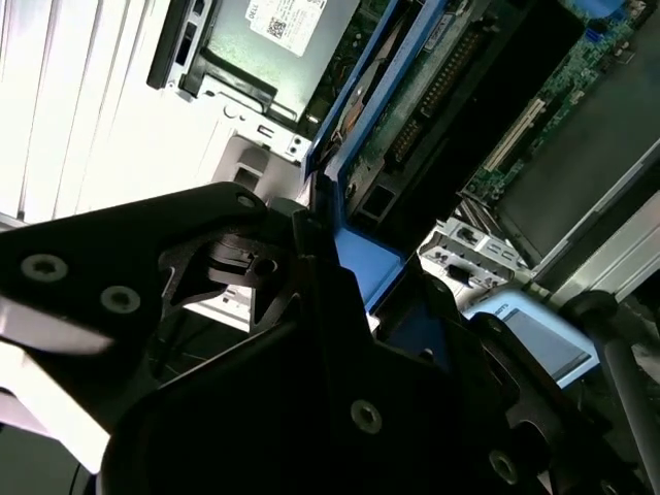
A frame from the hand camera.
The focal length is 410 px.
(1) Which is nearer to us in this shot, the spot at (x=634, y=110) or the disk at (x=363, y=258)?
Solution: disk at (x=363, y=258)
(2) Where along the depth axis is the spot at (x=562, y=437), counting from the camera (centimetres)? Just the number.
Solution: 9.5
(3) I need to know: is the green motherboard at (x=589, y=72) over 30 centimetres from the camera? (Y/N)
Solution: Y.
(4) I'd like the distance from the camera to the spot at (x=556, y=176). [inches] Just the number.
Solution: 15.3
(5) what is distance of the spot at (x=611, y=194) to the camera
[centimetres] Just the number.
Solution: 31.0
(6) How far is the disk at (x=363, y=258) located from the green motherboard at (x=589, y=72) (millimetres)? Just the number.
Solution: 409
